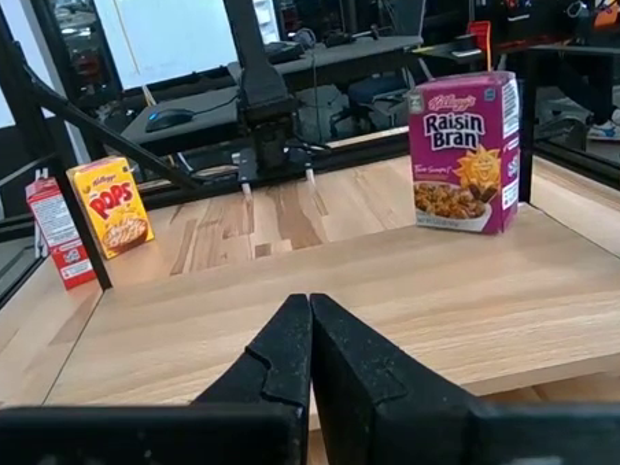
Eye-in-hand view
distance from camera to point column 612, row 95:
3.47 m.
point column 227, row 191 farther than point column 146, row 272 by:
0.22 m.
point column 406, row 216/point column 498, row 317 closer to camera:
Point column 498, row 317.
point column 248, row 357 depth (from camera):
0.07 m.
